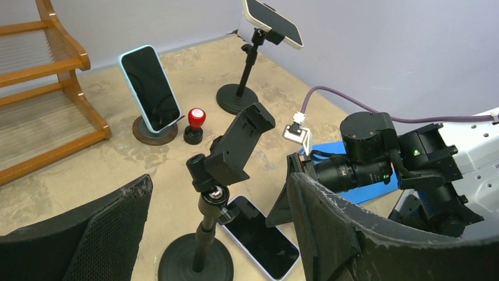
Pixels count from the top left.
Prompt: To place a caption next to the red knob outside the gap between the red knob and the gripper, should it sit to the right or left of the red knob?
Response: Left

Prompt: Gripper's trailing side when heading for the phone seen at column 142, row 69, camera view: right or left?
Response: Right

